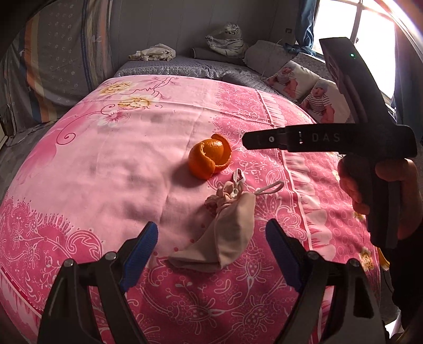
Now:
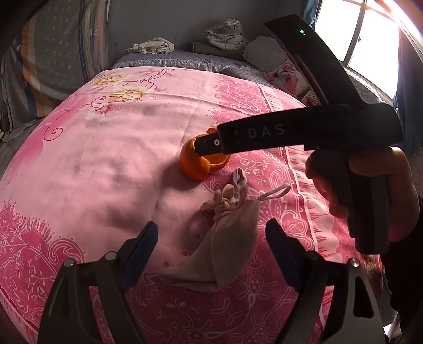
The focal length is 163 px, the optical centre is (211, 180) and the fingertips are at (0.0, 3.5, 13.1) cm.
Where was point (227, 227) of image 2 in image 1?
[227, 216]
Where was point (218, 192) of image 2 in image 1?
[220, 188]
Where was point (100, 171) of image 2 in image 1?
[115, 172]
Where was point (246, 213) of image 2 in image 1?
[243, 205]
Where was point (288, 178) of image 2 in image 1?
[283, 177]
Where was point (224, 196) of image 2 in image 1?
[225, 191]
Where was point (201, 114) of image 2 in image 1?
[204, 121]
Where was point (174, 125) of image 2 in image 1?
[180, 132]
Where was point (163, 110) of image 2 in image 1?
[169, 117]
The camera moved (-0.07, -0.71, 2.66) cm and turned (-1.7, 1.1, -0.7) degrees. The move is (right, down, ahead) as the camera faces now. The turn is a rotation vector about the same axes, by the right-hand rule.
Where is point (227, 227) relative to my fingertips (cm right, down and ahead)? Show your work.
Same point in image 1: (227, 216)
Lens distortion: small
Corrected for the turn = (227, 216) rotated by (1.7, -1.1, 0.7) degrees = (223, 211)
Disparity in y = 211 − 227 = -16 px
Pixels from centre = 211 − 180 = 31 px
Depth = (focal length × move down − pixels from centre × move ahead) / disparity = (163 × (-0.71) − 31 × 2.66) / (-16) = (-115.73 − 82.46) / (-16) = -198.19 / (-16) = 12.4 cm
Right of the camera = (x − centre x) × depth / focal length = (227 − 211) × 12.4 / 163 = 1.2 cm
Down from the camera = (y − centre y) × depth / focal length = (227 − 180) × 12.4 / 163 = 3.6 cm
Offset = (right, down, depth) − fingertips = (1.2, 3.6, 12.4) − (0.0, 3.5, 13.1) = (1.2, 0.1, -0.7) cm
Between the fingers? yes
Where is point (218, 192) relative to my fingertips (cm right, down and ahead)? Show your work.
Same point in image 1: (220, 188)
Lens distortion: small
Corrected for the turn = (220, 188) rotated by (1.7, -1.1, 0.7) degrees = (217, 183)
Disparity in y = 183 − 192 = -9 px, too small to triangulate
Estimated depth ≈ 14.5 cm
Right of the camera = (x − centre x) × depth / focal length = (218 − 211) × 14.5 / 163 = 0.6 cm
Down from the camera = (y − centre y) × depth / focal length = (192 − 180) × 14.5 / 163 = 1.1 cm
Offset = (right, down, depth) − fingertips = (0.6, 1.1, 14.5) − (0.0, 3.5, 13.1) = (0.6, -2.4, 1.4) cm
Between the fingers? no
